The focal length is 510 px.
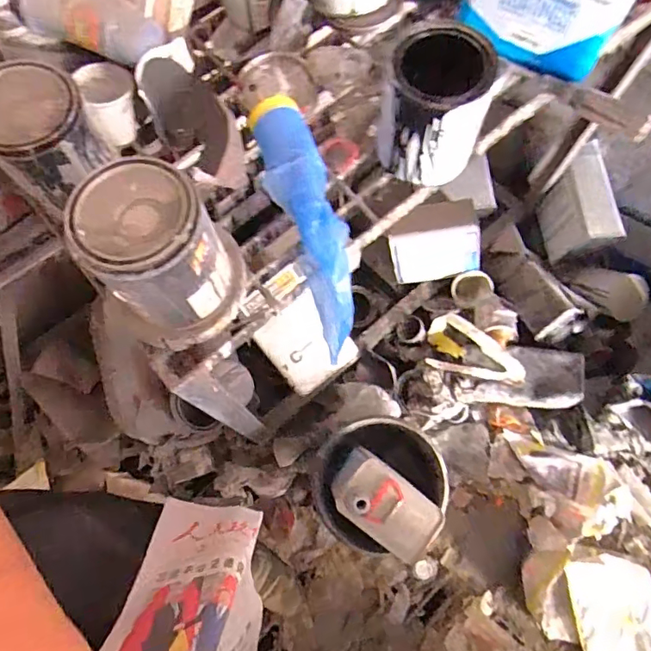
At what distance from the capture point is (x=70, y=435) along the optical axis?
3.308ft

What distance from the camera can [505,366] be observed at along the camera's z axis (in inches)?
43.80

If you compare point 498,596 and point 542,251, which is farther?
point 542,251

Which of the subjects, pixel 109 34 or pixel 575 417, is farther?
pixel 575 417

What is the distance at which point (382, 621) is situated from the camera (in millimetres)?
1136

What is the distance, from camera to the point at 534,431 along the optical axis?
1205mm

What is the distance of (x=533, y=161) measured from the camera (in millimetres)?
1344

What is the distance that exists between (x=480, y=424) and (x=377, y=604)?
1.548 ft

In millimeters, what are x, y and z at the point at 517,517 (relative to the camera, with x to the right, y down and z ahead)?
(450, 448, 1183)

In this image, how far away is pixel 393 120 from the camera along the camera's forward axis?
1.706ft

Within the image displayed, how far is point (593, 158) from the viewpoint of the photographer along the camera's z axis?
3.706 feet

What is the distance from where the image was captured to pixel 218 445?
1.191 metres

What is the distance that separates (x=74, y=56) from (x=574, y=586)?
1.349m

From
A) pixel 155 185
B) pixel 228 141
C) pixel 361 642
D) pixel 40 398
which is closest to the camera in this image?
pixel 155 185

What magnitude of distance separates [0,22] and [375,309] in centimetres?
90.6

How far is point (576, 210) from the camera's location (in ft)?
3.773

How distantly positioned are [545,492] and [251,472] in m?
0.690

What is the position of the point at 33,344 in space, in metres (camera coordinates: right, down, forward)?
(-0.598, 0.038, 1.035)

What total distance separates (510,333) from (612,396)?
26.7cm

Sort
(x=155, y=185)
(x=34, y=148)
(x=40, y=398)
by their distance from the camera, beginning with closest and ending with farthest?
(x=155, y=185) → (x=34, y=148) → (x=40, y=398)

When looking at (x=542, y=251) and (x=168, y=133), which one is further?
(x=542, y=251)

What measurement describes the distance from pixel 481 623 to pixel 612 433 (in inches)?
20.27

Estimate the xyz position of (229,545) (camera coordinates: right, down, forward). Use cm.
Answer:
(-11.3, 26.0, 59.7)
